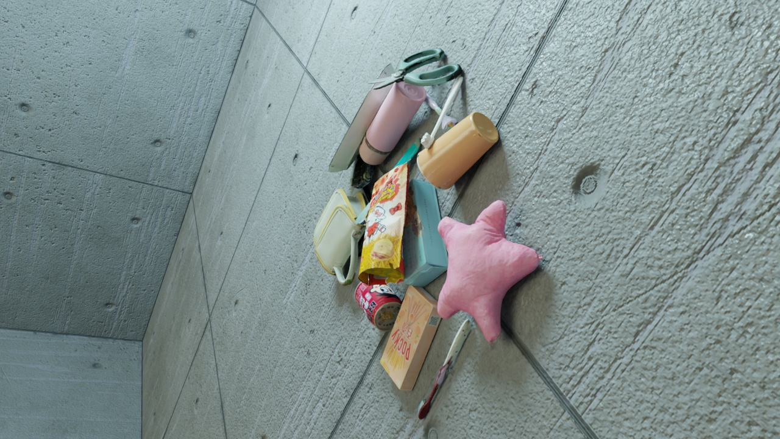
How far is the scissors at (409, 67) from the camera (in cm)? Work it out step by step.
Edges: (369, 83), (461, 67)
Real span across the view ≈ 16.8 cm
Span in the image = √((461 − 369)² + (83 − 67)²) = 93 px
Focal length ≈ 560 px
Distance from the camera = focal length × real span ÷ span in the image = 560 × 16.8 ÷ 93 = 101.2 cm
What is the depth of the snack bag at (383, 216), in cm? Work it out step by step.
Edges: (398, 165), (393, 283)
Real span across the view ≈ 20.2 cm
Span in the image = √((398 − 393)² + (283 − 165)²) = 118 px
Distance from the camera = focal length × real span ÷ span in the image = 560 × 20.2 ÷ 118 = 95.9 cm
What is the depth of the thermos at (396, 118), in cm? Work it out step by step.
Edges: (413, 84), (365, 162)
Real span across the view ≈ 18.1 cm
Span in the image = √((413 − 365)² + (162 − 84)²) = 92 px
Distance from the camera = focal length × real span ÷ span in the image = 560 × 18.1 ÷ 92 = 110.2 cm
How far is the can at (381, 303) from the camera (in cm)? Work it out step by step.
Edges: (379, 284), (379, 329)
Real span across the view ≈ 8.3 cm
Span in the image = 329 − 284 = 45 px
Distance from the camera = focal length × real span ÷ span in the image = 560 × 8.3 ÷ 45 = 103.3 cm
